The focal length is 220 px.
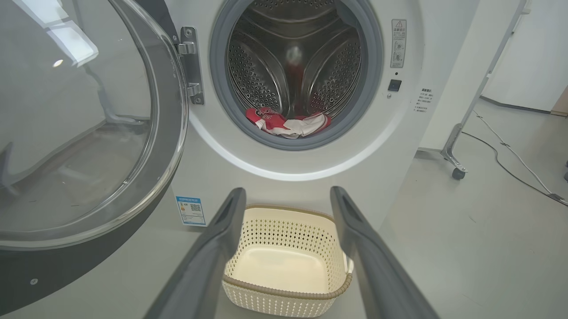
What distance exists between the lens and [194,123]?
0.43m

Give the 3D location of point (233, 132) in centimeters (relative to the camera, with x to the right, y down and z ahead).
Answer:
(-10.6, -7.6, 45.1)

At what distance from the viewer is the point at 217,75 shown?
37.2cm

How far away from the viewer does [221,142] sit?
0.46 metres

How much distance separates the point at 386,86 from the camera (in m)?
0.39

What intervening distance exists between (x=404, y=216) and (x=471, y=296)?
0.32m

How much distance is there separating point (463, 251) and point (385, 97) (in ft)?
2.38

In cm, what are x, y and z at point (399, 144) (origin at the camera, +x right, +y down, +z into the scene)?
(23.3, -5.0, 44.3)

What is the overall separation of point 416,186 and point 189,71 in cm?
111.0

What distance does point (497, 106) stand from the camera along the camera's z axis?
2369 mm

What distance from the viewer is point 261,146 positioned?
1.542 ft

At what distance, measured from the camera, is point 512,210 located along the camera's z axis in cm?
102.0

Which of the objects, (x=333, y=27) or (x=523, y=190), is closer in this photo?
(x=333, y=27)

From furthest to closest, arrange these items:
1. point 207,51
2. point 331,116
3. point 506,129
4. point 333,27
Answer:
1. point 506,129
2. point 333,27
3. point 331,116
4. point 207,51

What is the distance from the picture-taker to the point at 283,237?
0.55 meters

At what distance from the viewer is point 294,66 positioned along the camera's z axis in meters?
0.67

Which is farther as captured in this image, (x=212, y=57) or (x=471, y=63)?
(x=471, y=63)

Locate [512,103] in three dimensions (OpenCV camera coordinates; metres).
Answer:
(2.538, -0.735, 2.311)

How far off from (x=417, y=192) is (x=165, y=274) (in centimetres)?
106.2

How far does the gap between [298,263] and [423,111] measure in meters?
0.43

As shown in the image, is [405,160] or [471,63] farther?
[471,63]

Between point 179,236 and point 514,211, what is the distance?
148.5 centimetres

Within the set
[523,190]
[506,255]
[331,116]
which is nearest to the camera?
[331,116]
